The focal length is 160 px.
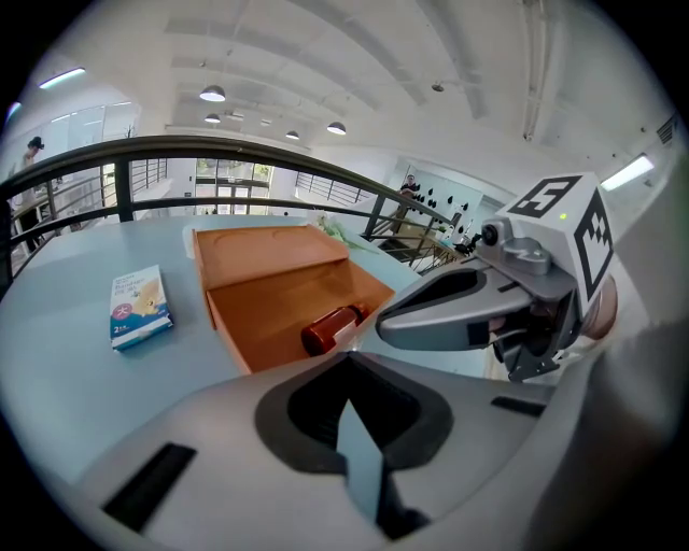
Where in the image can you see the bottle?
[332,329]

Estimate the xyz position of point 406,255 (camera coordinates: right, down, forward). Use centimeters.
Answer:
(103.3, -34.0, 259.4)

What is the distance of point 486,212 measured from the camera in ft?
12.642

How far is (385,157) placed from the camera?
3.915 m

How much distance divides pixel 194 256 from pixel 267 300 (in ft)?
0.635

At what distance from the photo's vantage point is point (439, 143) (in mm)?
2844

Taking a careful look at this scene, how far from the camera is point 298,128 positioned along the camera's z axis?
13.653 ft

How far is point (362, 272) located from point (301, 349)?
0.561 ft

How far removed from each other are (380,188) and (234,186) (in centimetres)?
549.4

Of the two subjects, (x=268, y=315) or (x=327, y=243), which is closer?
(x=268, y=315)

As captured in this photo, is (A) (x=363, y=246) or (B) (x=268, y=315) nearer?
(B) (x=268, y=315)

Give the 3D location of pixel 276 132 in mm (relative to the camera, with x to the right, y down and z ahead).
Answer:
(-2174, -4579, 3962)

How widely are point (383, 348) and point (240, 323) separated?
20.5 centimetres

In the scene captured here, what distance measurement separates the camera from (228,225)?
0.410 m

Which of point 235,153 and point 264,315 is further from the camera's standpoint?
point 235,153

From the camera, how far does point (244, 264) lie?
19.1 cm

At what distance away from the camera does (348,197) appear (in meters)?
5.100

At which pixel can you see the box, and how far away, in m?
[280,297], 0.242 m

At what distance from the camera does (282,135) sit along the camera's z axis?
13.580 feet
